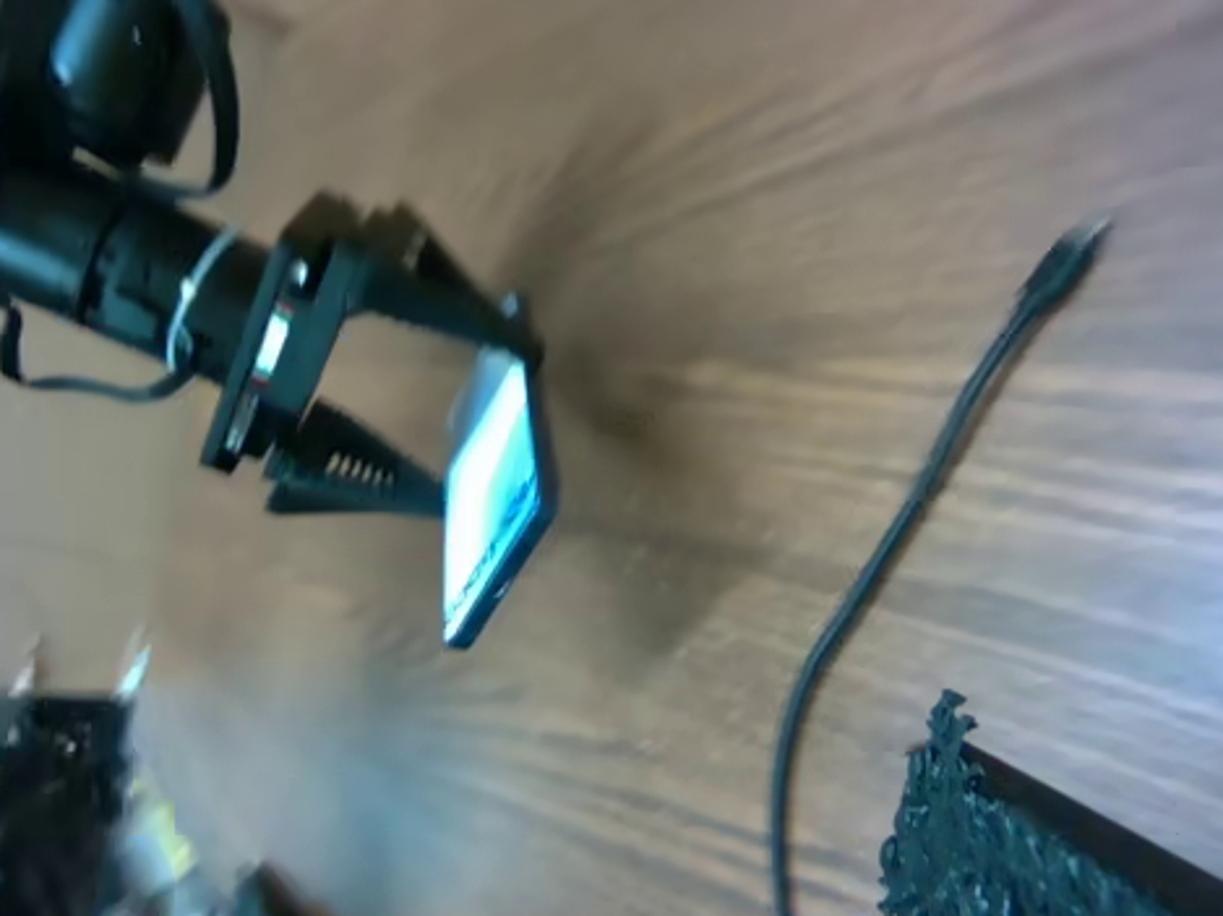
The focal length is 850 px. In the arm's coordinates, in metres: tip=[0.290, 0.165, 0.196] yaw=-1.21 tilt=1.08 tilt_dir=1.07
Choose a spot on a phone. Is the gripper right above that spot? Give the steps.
Phone: at (496, 497)
Spot straight below the gripper: (1111, 754)
Gap right in the image ≈ -0.136 m
Gap up in the image ≈ 0.080 m
Image right, in the arm's axes = (cos(yaw), sin(yaw)) = (cos(-1.21), sin(-1.21)) = (0.353, -0.936)
Image up, in the arm's axes = (-sin(yaw), cos(yaw)) = (0.936, 0.353)
Move = gap right × image right + gap up × image up = -0.136 × (0.353, -0.936) + 0.080 × (0.936, 0.353) = (0.027, 0.156) m
Target = tip + move = (0.290, 0.165) + (0.027, 0.156) = (0.317, 0.321) m
Length of the move = √(0.027² + 0.156²) = 0.158 m
Lined up (within 0.02 m)? 0.158 ≥ 0.02, so no
